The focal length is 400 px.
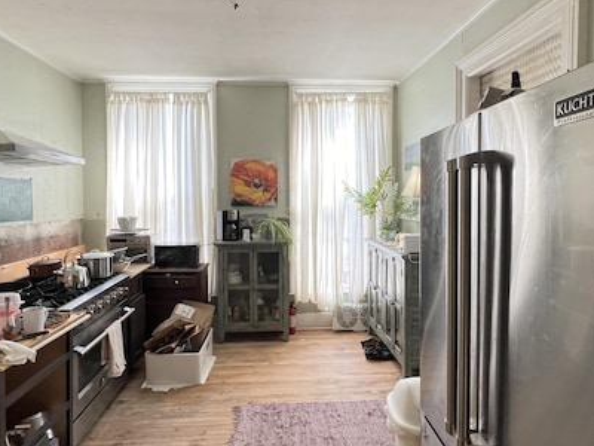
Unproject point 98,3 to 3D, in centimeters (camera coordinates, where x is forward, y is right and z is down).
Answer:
(245, -124, -138)

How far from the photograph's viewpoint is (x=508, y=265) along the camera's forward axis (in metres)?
1.00

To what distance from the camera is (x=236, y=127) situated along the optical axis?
423 centimetres

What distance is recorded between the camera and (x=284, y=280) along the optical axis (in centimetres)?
405

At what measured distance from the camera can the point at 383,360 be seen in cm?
364

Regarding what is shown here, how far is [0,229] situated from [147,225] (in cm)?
143

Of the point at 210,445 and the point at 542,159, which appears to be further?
the point at 210,445

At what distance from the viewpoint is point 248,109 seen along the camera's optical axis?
423cm

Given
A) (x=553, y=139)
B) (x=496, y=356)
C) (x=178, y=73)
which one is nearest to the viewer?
(x=553, y=139)

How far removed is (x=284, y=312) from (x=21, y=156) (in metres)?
2.63

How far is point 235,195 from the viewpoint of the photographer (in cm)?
427

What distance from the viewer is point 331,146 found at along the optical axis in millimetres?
4289

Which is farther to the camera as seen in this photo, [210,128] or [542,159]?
[210,128]

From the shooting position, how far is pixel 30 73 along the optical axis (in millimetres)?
3251

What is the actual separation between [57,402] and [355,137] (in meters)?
3.43

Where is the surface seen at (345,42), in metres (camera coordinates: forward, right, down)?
(3.11, 0.38, -1.43)

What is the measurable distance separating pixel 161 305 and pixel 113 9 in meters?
2.46

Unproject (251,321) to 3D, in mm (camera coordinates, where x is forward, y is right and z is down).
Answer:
(4081, -463, 993)

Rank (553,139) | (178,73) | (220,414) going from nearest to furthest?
1. (553,139)
2. (220,414)
3. (178,73)

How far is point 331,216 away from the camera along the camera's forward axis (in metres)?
4.34

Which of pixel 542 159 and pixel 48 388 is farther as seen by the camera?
pixel 48 388

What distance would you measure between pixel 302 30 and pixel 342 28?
0.96ft

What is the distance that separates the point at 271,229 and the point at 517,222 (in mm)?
3282
